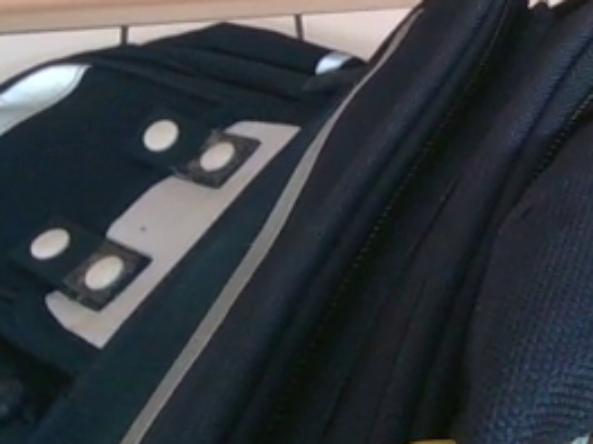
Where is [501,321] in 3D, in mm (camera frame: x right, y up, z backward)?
(20, -10, -88)

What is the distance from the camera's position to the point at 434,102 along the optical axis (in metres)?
0.126

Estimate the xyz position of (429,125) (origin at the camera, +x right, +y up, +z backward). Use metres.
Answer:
(0.019, 0.014, -0.126)

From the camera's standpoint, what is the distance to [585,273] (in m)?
0.086

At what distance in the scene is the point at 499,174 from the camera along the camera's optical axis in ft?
0.364

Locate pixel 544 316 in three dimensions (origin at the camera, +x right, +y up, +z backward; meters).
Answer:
(0.024, -0.009, -0.084)

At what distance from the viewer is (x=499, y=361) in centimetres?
8.4

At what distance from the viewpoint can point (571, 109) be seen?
109mm

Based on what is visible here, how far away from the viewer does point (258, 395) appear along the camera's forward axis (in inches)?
4.91

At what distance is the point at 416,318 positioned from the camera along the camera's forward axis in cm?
11.2

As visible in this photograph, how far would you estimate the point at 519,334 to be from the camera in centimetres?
8.4

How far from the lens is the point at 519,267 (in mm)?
92
